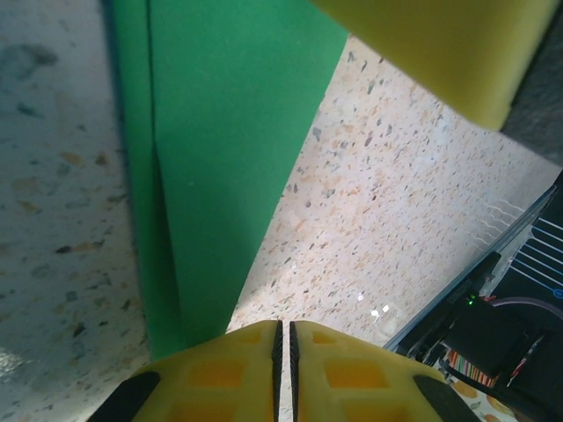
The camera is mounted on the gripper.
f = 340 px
How far apart sideways are the gripper tips and the layered green sheet at <225, 78>, and in what direction?
Left: 1.1 cm.

What's the distance to the layered green sheet at <225, 78> from the camera position?
5.7 cm.

